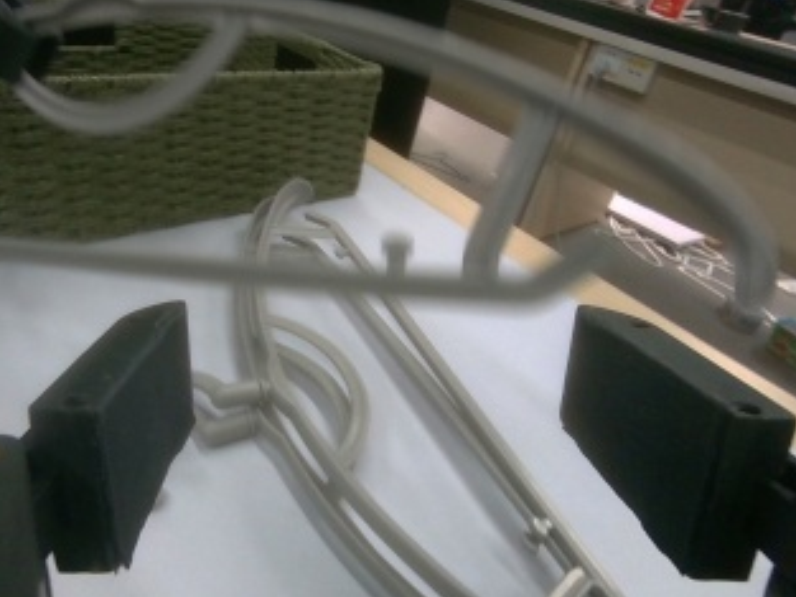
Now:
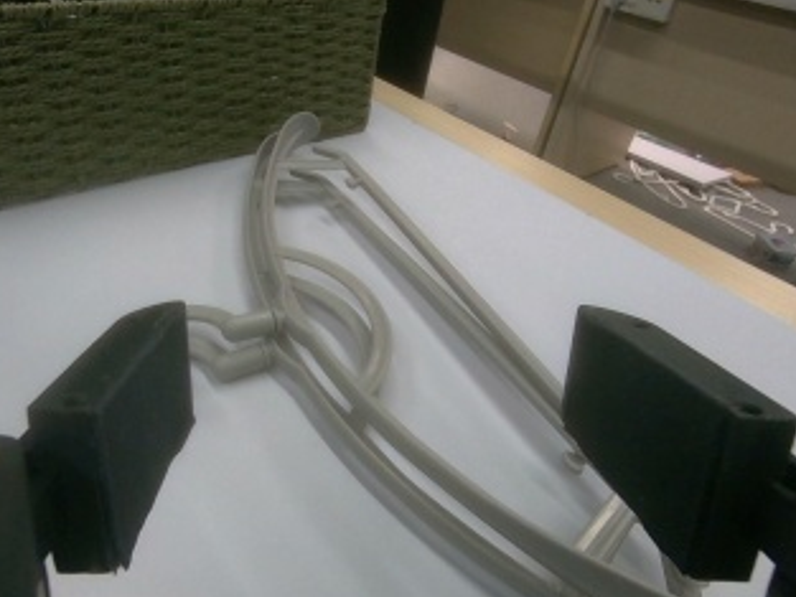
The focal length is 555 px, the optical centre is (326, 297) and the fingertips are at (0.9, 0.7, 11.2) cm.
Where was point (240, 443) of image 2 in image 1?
[222, 509]
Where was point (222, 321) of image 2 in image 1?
[212, 388]
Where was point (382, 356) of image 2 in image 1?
[360, 428]
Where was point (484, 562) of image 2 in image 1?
out of view
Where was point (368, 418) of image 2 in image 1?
[342, 490]
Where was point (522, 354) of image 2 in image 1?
[489, 434]
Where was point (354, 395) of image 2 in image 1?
[329, 465]
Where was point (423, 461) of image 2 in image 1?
[388, 534]
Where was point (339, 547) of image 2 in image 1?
out of view
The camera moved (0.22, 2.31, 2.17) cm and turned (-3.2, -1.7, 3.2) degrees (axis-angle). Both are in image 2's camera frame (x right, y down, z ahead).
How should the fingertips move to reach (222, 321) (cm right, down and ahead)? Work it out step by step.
Same point in image 1: (212, 388)
Lens distortion: small
With the camera's turn undone = (212, 388) rotated by (3.2, 1.7, -3.2) degrees = (234, 362)
Shift in y = 362 - 321 = 41 px
Pixels from centre = 362 - 297 = 65 px
Depth = (focal length × move down - pixels from centre × move ahead) / shift = (555 × 2.31 - 65 × 2.17) / 41 = (1282.05 - 141.05) / 41 = 1141 / 41 = 27.8 cm
Right of the camera = (x - centre x) × depth / focal length = (222 - 326) × 27.8 / 555 = -5.2 cm
Down from the camera = (y - centre y) × depth / focal length = (321 - 297) × 27.8 / 555 = 1.2 cm
From the fingertips = (right, down, depth) - fingertips = (-5.2, 1.2, 27.8) - (0.9, 0.7, 11.2) = (-6.1, 0.5, 16.6) cm
Between the fingers? no
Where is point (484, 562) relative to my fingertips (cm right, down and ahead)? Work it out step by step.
Same point in image 1: out of view, so can't triangulate
Depth by eye ≈ 20.4 cm
Right of the camera = (x - centre x) × depth / focal length = (484 - 326) × 20.4 / 555 = 5.8 cm
Down from the camera = (y - centre y) × depth / focal length = (562 - 297) × 20.4 / 555 = 9.7 cm
From the fingertips = (right, down, depth) - fingertips = (5.8, 9.7, 20.4) - (0.9, 0.7, 11.2) = (4.9, 9.0, 9.2) cm
Between the fingers? no
